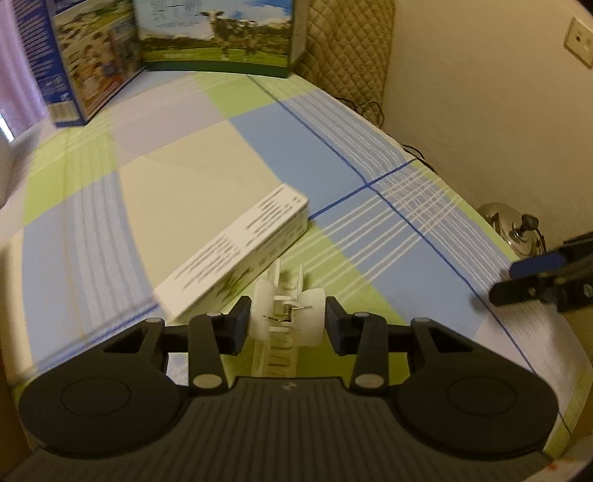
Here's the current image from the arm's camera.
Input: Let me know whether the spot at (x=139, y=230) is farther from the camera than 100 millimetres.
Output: Yes.
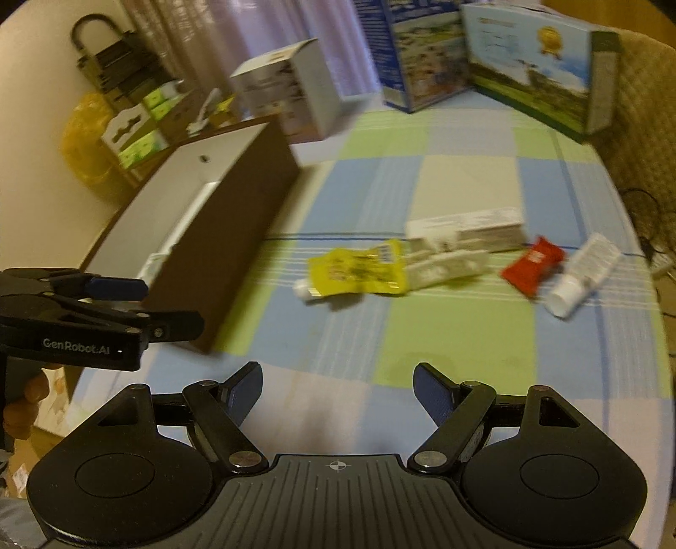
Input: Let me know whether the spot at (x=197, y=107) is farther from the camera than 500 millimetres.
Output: Yes.
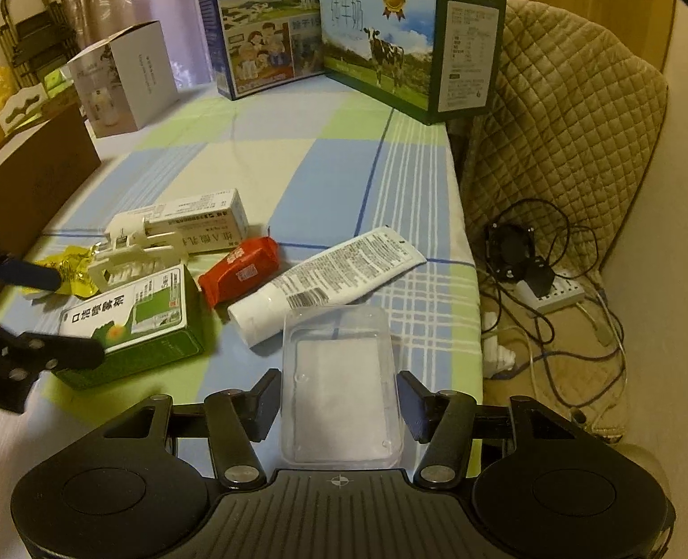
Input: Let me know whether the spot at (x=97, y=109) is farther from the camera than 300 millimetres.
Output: Yes.
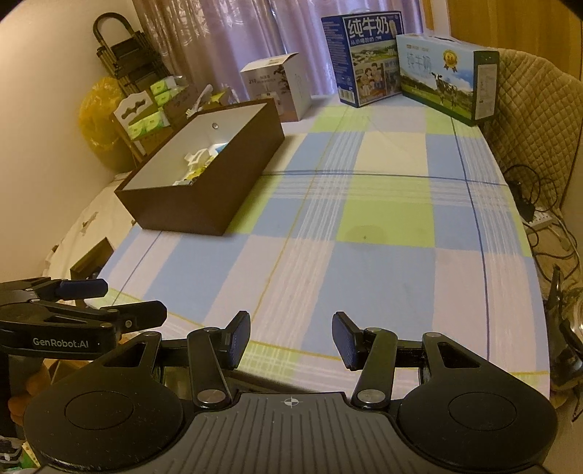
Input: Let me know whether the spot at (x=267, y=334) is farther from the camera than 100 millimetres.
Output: Yes.
